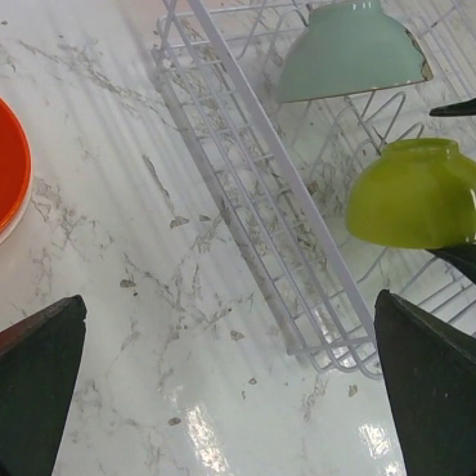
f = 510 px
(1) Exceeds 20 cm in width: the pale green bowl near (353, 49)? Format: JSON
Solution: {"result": false}
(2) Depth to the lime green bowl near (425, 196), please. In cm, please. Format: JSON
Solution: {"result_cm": 33.3}
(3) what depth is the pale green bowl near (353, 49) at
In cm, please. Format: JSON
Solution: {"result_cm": 34.0}
